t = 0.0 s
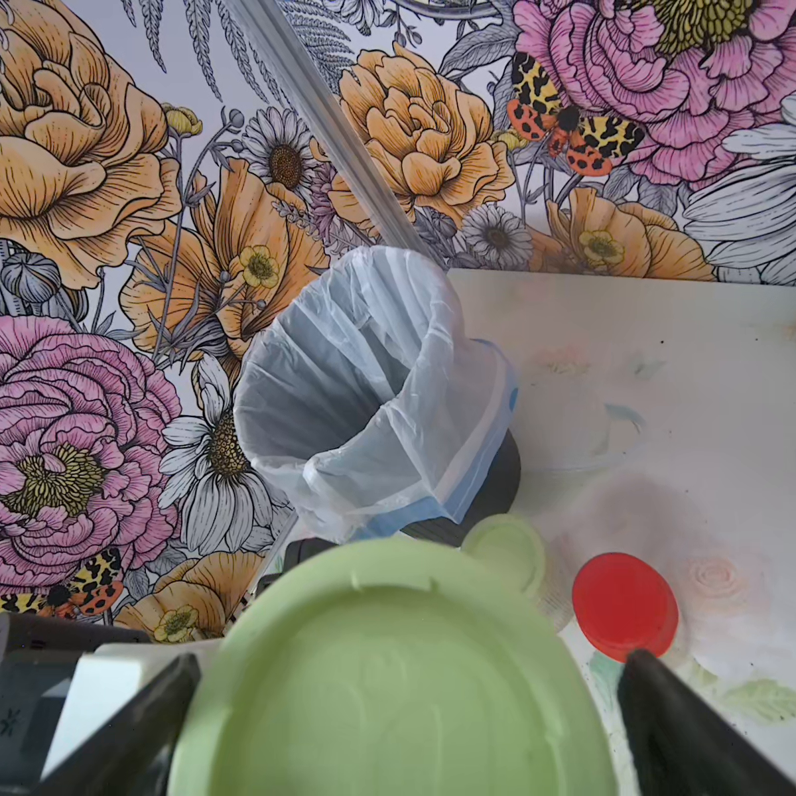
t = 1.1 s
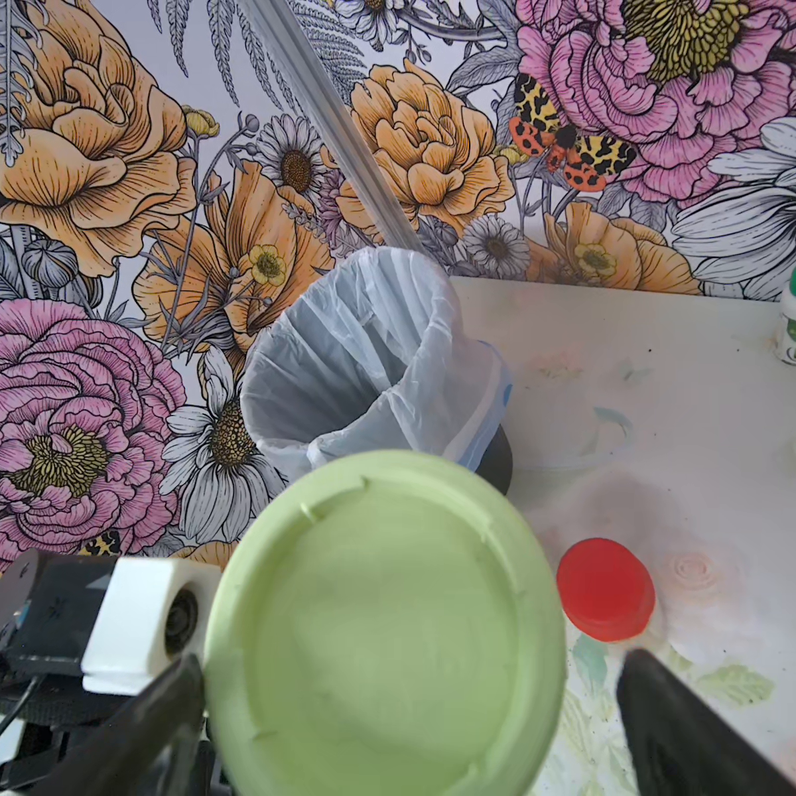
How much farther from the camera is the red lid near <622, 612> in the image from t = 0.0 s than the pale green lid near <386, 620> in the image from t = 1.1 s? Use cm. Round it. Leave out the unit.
23
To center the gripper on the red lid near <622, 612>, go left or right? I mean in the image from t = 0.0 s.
right
